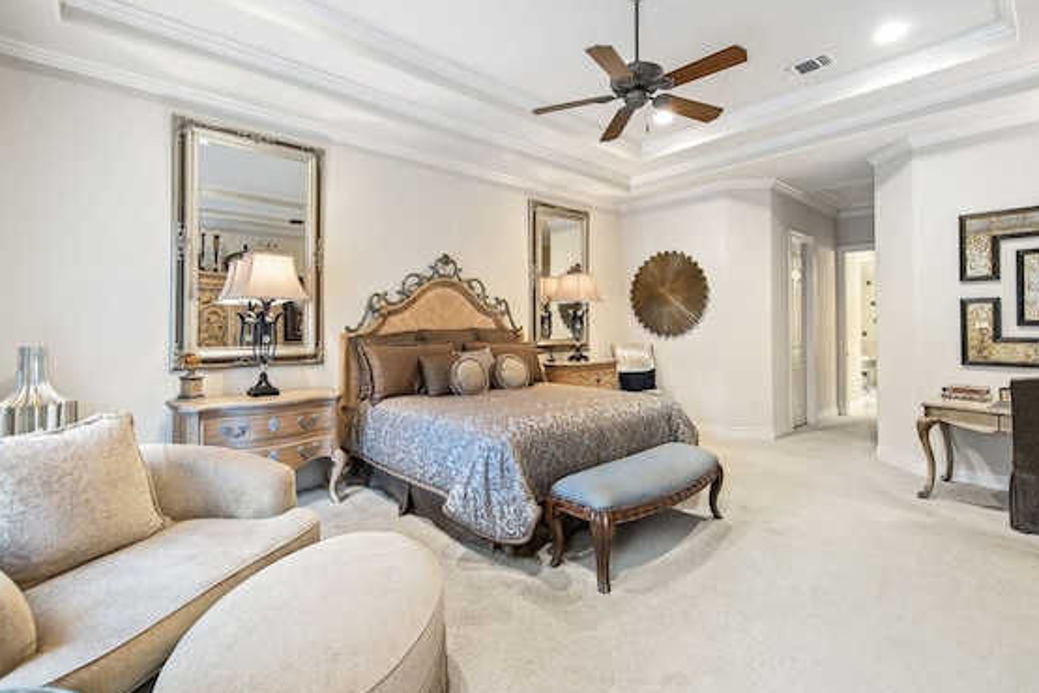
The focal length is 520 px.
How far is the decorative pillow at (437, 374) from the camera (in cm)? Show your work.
Endpoints: (439, 352), (439, 396)
Physical size ~ 32.8 cm
Apparent size = 396 - 352 = 44 px
Depth = focal length * physical size / apparent size = 520 * 32.8 / 44 = 387.6 cm
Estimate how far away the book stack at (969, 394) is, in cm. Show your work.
Endpoints: (940, 391), (993, 395)
Physical size ~ 36.4 cm
Apparent size = sqrt((993 - 940)**2 + (395 - 391)**2) = 53 px
Depth = focal length * physical size / apparent size = 520 * 36.4 / 53 = 357.1 cm
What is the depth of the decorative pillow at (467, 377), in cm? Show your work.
Endpoints: (448, 374), (489, 374)
Physical size ~ 30.2 cm
Apparent size = 489 - 448 = 41 px
Depth = focal length * physical size / apparent size = 520 * 30.2 / 41 = 383.0 cm
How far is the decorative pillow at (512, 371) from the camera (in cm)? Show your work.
Endpoints: (492, 373), (531, 373)
Physical size ~ 30.9 cm
Apparent size = 531 - 492 = 39 px
Depth = focal length * physical size / apparent size = 520 * 30.9 / 39 = 412.0 cm
